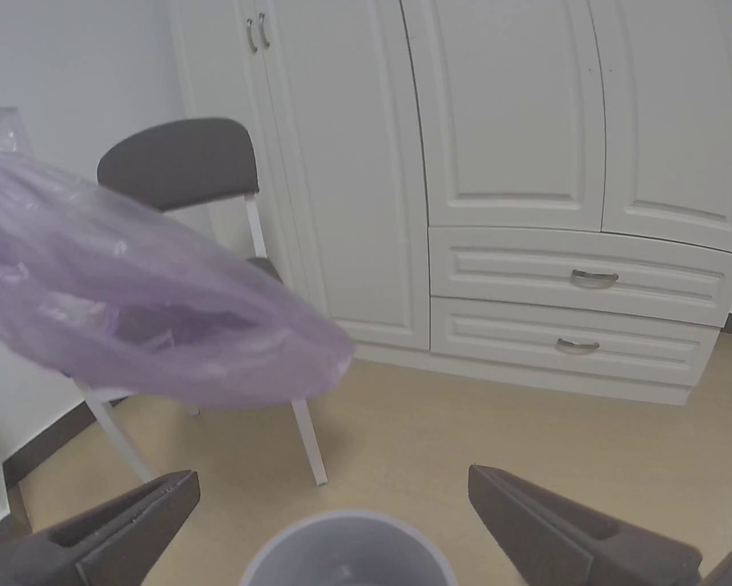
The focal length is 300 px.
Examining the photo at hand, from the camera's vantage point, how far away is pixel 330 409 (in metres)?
0.796

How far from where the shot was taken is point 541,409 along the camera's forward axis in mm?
702

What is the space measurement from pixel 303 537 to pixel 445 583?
17.1 centimetres

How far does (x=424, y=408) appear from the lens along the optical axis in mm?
768

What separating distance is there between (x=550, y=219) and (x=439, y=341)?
439 mm

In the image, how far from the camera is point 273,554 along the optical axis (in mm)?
248

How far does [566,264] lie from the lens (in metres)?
0.619

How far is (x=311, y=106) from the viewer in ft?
2.339

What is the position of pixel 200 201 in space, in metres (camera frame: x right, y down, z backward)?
(-0.388, -0.228, -0.631)

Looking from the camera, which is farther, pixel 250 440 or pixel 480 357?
pixel 480 357

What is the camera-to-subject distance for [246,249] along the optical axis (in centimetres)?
100.2

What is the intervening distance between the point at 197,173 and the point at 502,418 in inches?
37.88

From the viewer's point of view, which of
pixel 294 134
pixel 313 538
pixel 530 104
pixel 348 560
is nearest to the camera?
pixel 313 538

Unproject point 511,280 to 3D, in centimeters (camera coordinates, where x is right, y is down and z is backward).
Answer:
(35.2, -3.6, -69.1)

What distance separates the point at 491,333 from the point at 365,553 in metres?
0.620

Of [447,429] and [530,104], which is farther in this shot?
[447,429]

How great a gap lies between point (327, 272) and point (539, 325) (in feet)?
2.015

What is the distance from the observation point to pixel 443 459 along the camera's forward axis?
1.981ft

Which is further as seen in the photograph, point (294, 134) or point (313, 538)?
point (294, 134)

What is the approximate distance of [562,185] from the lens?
1.876 ft

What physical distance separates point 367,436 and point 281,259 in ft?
2.017

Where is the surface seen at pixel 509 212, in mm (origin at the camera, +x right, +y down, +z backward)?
(323, -184, -638)

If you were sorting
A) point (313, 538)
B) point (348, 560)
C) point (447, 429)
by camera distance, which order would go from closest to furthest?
1. point (313, 538)
2. point (348, 560)
3. point (447, 429)
